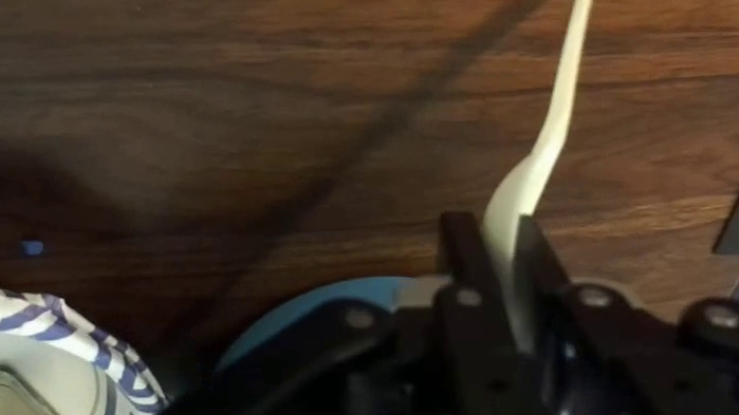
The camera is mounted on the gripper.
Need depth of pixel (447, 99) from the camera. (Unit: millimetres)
270
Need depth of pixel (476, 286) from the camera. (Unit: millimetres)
132
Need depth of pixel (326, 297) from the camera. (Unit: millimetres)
303
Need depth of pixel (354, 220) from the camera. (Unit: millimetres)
293
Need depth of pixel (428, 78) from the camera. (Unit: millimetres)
263
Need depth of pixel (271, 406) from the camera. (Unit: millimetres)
100
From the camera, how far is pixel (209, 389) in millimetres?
104
